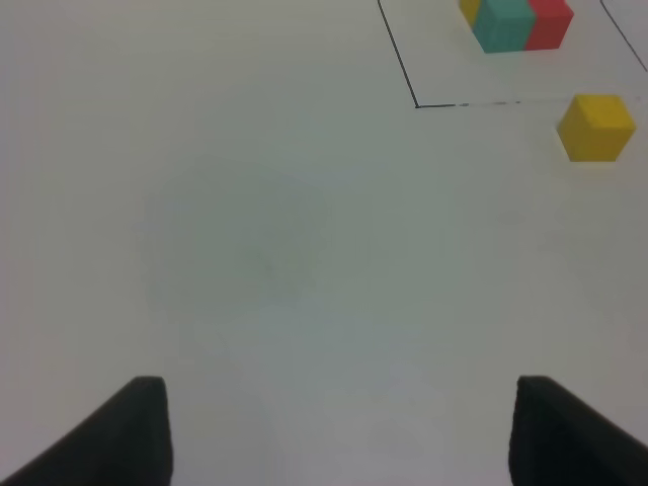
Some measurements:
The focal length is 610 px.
What's the along-axis gap between the gripper tips and the yellow cube near (597, 127) (inches)?
14.6

Where does the yellow cube near (597, 127) sit, left or right, with respect to the gripper?
right

